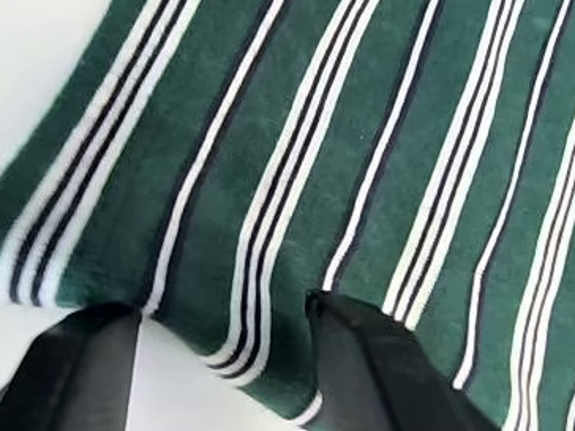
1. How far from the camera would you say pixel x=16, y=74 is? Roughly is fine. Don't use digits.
ten centimetres
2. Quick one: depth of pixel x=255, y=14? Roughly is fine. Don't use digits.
twelve centimetres
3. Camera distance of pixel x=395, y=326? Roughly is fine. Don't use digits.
eight centimetres
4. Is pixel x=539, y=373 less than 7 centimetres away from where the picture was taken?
no
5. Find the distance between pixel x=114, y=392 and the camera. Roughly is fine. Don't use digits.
seven centimetres
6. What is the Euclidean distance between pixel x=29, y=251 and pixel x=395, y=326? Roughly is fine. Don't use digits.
seven centimetres
